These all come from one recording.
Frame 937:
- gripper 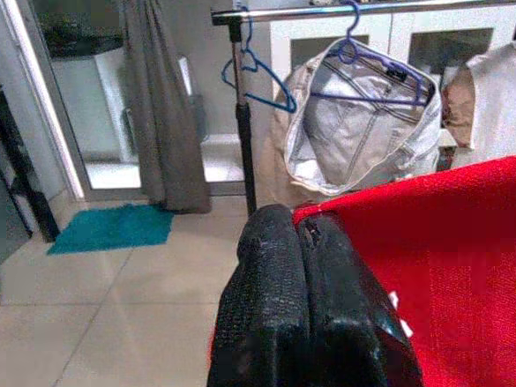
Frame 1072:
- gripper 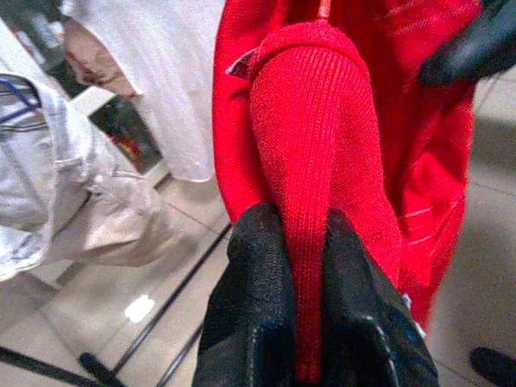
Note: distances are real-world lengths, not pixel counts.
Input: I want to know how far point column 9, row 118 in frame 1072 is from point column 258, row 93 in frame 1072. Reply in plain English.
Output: Taking depth into account, point column 9, row 118 in frame 1072 and point column 258, row 93 in frame 1072 are 48.4 centimetres apart.
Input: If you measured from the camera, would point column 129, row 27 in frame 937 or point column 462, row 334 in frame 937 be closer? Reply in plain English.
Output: In the depth comparison of point column 129, row 27 in frame 937 and point column 462, row 334 in frame 937, the closer one is point column 462, row 334 in frame 937.
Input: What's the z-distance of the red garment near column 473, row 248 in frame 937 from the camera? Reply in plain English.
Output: As far as I can tell, the red garment near column 473, row 248 in frame 937 is 10.0 centimetres from the camera.
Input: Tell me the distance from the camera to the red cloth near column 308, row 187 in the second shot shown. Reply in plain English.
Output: The camera sees the red cloth near column 308, row 187 in the second shot shown at a depth of 7.4 centimetres.
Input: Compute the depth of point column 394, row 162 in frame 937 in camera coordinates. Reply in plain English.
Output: The photo places point column 394, row 162 in frame 937 at a depth of 61.7 centimetres.
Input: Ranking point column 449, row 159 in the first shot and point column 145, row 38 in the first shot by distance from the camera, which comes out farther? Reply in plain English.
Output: Between point column 449, row 159 in the first shot and point column 145, row 38 in the first shot, the object deeper in the scene is point column 145, row 38 in the first shot.
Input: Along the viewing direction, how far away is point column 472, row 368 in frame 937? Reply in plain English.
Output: The camera's distance to point column 472, row 368 in frame 937 comes out to 10.4 centimetres.
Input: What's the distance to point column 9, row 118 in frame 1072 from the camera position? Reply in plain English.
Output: Seen from the camera, point column 9, row 118 in frame 1072 lies at a depth of 45.4 centimetres.
